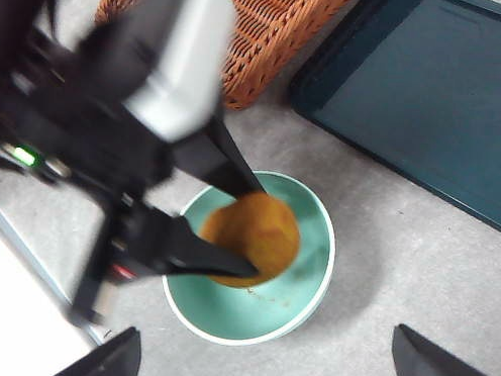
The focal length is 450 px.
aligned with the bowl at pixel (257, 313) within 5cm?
No
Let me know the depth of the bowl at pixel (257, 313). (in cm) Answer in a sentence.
The photo places the bowl at pixel (257, 313) at a depth of 32.9cm.
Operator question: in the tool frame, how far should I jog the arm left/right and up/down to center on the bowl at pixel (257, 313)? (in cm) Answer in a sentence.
The sideways and vertical offset from the gripper's axis to the bowl at pixel (257, 313) is 0.8cm to the left and 10.3cm down.
